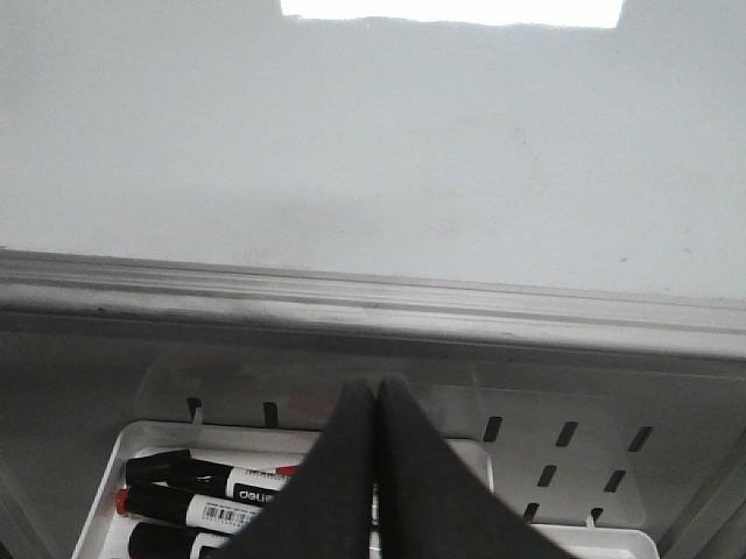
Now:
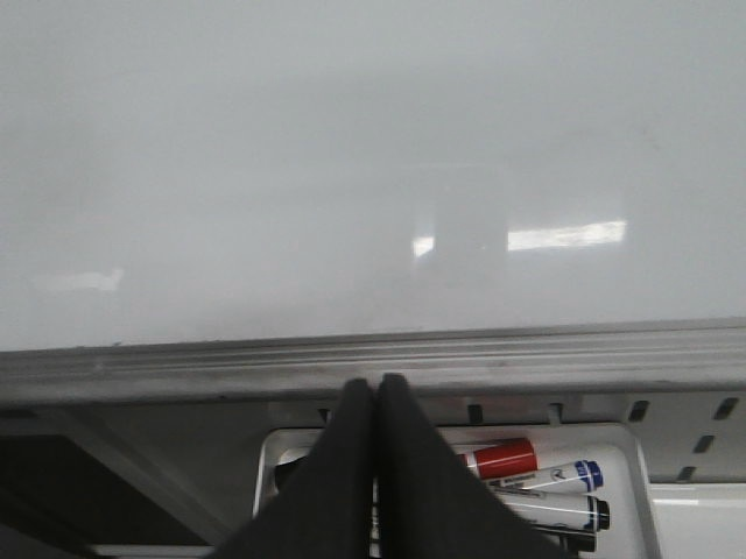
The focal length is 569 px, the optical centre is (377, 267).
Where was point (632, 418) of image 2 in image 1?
[486, 438]
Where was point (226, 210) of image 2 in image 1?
[143, 136]
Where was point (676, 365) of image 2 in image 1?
[520, 321]
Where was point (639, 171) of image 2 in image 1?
[506, 161]
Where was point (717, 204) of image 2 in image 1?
[562, 196]
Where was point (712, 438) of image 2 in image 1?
[554, 469]
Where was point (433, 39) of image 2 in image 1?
[356, 26]
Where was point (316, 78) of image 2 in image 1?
[251, 38]
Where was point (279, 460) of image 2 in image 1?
[135, 454]
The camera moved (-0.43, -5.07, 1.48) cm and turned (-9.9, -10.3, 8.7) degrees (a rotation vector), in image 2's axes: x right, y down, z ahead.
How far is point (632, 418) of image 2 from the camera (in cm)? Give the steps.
In image 1: (486, 438)
Lens distortion: small
Without the rotation = (486, 438) rotated by (9.9, 10.3, -8.7) degrees = (609, 315)
Parallax in y = 315 − 418 = -103 px
Pixels from centre = 315 − 267 = 48 px
Depth = (focal length × move down − pixels from centre × move ahead) ÷ parallax = (569 × (-5.07) − 48 × 1.48) ÷ (-103) = (-2884.83 − 71.04) ÷ (-103) = -2955.87 ÷ (-103) = 28.7 cm
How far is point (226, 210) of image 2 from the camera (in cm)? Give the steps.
In image 1: (143, 136)
Lens distortion: small
Without the rotation = (143, 136) rotated by (9.9, 10.3, -8.7) degrees = (223, 68)
Parallax in y = 68 − 210 = -142 px
Pixels from centre = 68 − 267 = -199 px
Depth = (focal length × move down − pixels from centre × move ahead) ÷ parallax = (569 × (-5.07) − (-199) × 1.48) ÷ (-142) = (-2884.83 − (-294.52)) ÷ (-142) = -2590.31 ÷ (-142) = 18.2 cm
